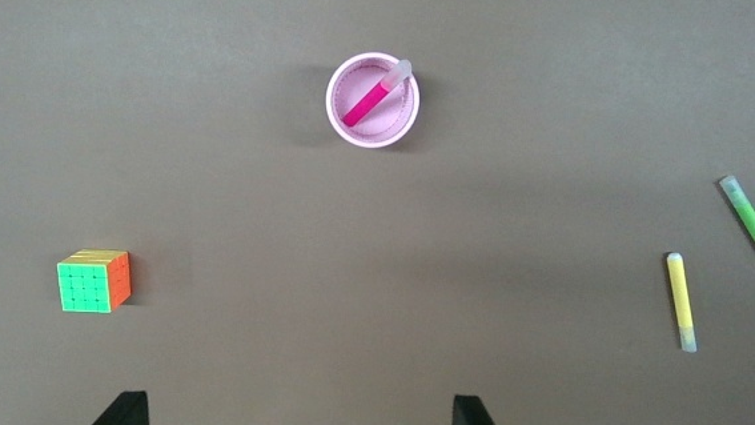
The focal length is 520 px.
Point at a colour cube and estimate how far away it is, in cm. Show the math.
Pixel: (93, 277)
Endpoints: (59, 281), (129, 281)
Apparent size = 129 - 59 = 70 px
Real size ~ 7.8 cm
Distance from the camera = focal length * real size / apparent size = 520 * 7.8 / 70 = 57.9 cm
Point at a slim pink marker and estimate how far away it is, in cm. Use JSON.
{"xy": [401, 71], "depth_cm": 48.3}
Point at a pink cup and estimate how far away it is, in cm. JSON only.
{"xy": [357, 81], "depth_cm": 57.4}
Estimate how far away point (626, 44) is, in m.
0.56
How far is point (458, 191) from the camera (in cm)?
61.0
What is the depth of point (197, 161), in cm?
61.5
